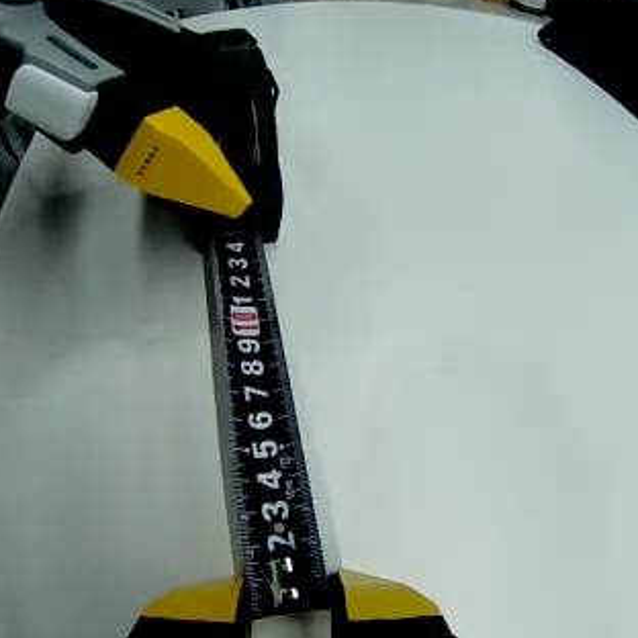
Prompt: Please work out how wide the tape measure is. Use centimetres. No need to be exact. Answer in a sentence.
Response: A gripper closing on the tape measure needs an opening of about 2 cm.

